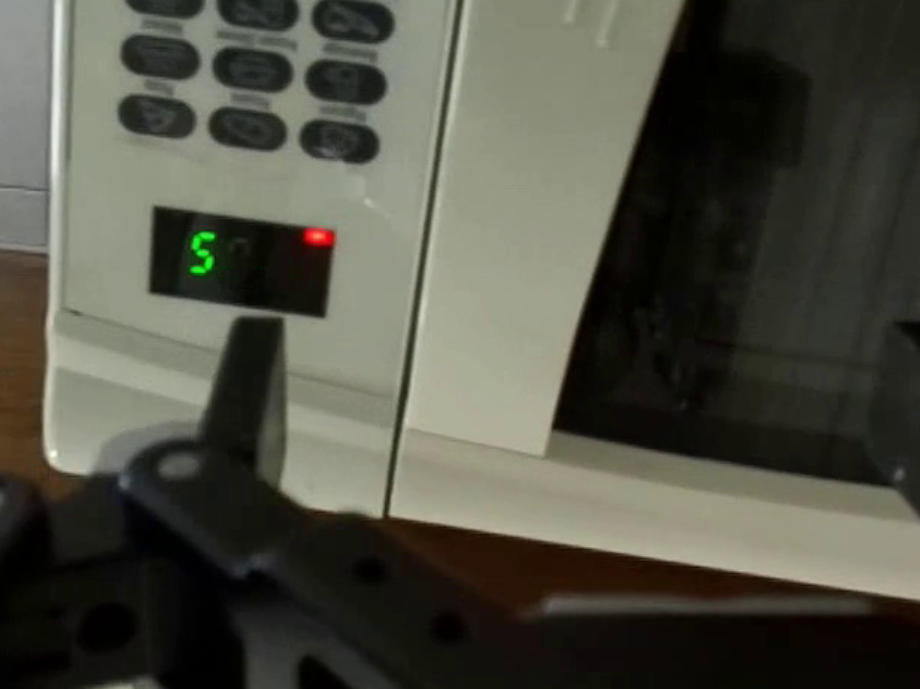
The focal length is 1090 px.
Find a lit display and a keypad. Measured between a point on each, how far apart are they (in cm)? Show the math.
Lit display: pixel (264, 269), depth ≈ 20.8 cm
Keypad: pixel (258, 8), depth ≈ 19.4 cm
Offset across the image ≈ 4.7 cm
Depth offset = 20.8 - 19.4 = 1.4 cm
Distance = √(offset across the image² + depth offset²) = √(4.7² + 1.4²) = 4.9 cm
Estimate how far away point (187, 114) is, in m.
0.201
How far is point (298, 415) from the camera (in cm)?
21.7
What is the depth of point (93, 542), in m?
0.112
